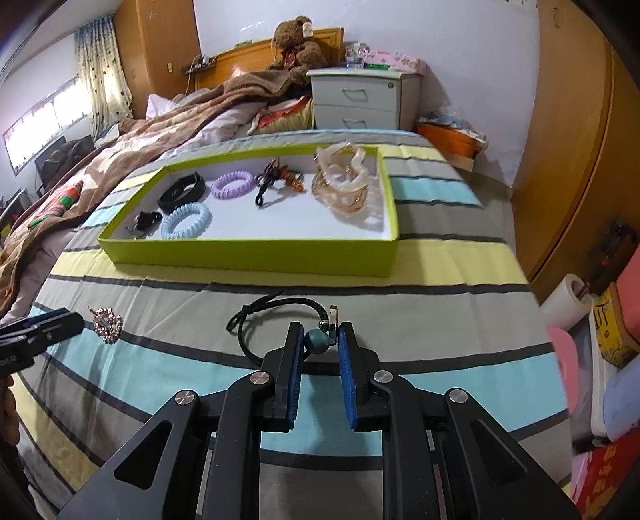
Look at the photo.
[request] Pixel x=482, y=421 vs pixel x=339, y=340, which is nearer the lens?
[reply] pixel x=482, y=421
[request] What's the camera depth reading for pixel x=316, y=372 in centimeters?
[reply] 12.3 cm
[request] what depth is pixel x=343, y=421 at
Use centimeters.
[reply] 10.4 cm
[request] Which is farther away in this picture, pixel x=314, y=89 or pixel x=305, y=430?
[reply] pixel x=314, y=89
[request] How far from the camera would you say pixel x=196, y=406 is in centimeters?
[reply] 6.1 cm
